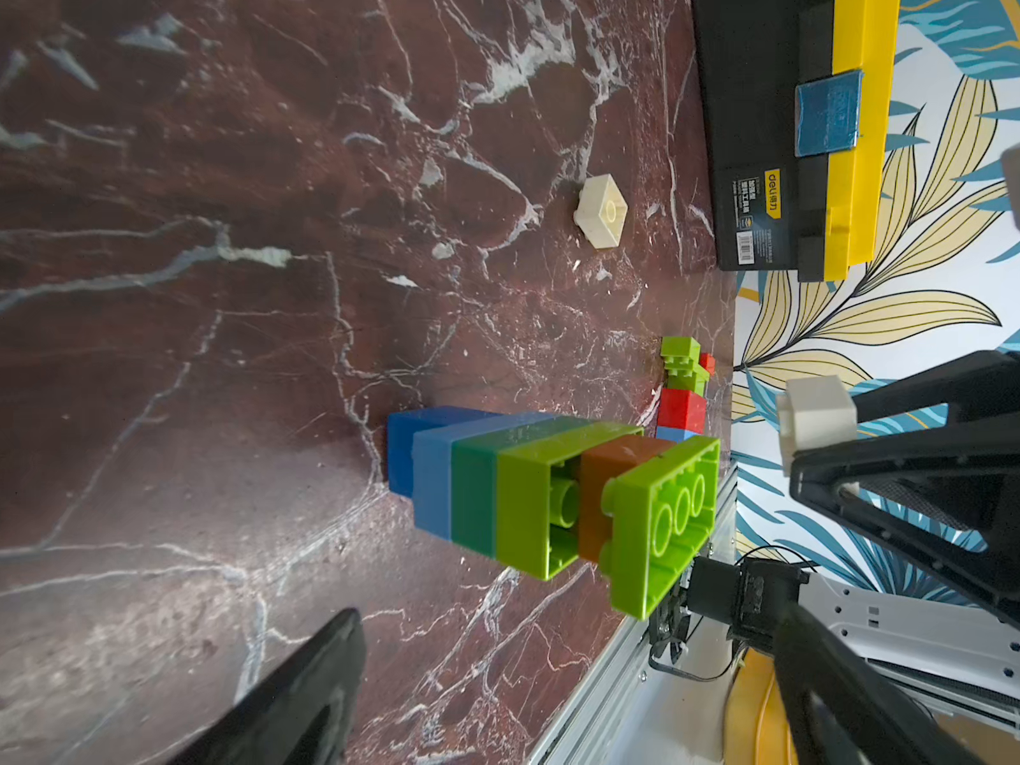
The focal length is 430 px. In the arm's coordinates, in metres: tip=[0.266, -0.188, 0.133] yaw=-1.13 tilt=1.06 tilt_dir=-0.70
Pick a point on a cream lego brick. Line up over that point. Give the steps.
Cream lego brick: at (818, 421)
Spot straight below the gripper: (296, 512)
Error right in the image ≈ 0.091 m
Error up in the image ≈ 0.032 m
Image right, in the arm's axes = (cos(yaw), sin(yaw)) = (cos(-1.13), sin(-1.13)) = (0.427, -0.904)
Image up, in the arm's axes = (-sin(yaw), cos(yaw)) = (0.904, 0.427)
Move = error right × image right + error up × image up = 0.091 × (0.427, -0.904) + 0.032 × (0.904, 0.427) = (0.068, -0.069) m
New position = tip + move = (0.266, -0.188) + (0.068, -0.069) = (0.334, -0.257) m
Length of the move = √(0.068² + (-0.069)²) = 0.097 m
Lined up before the move (within 0.02 m)? 0.097 ≥ 0.02, so no
